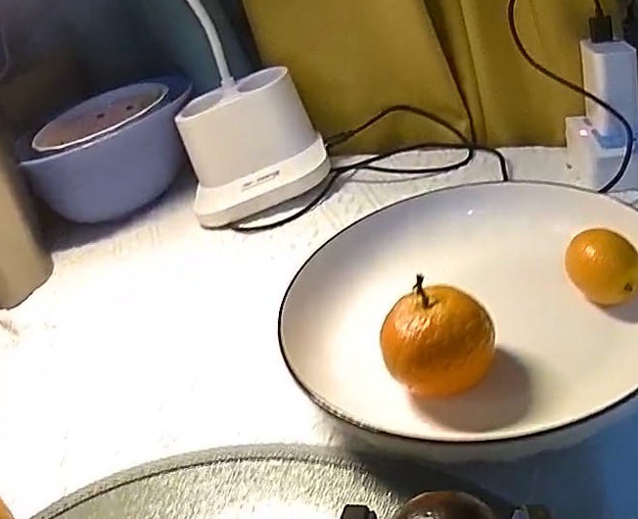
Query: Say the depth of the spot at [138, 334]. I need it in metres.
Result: Estimated at 0.336 metres.
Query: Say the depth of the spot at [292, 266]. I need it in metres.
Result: Estimated at 0.352 metres.
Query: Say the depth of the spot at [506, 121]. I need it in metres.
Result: Estimated at 0.417 metres.
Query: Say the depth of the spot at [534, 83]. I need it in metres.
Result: Estimated at 0.387 metres.
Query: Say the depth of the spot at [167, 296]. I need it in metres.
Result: Estimated at 0.363 metres.
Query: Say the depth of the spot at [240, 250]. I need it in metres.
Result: Estimated at 0.387 metres.
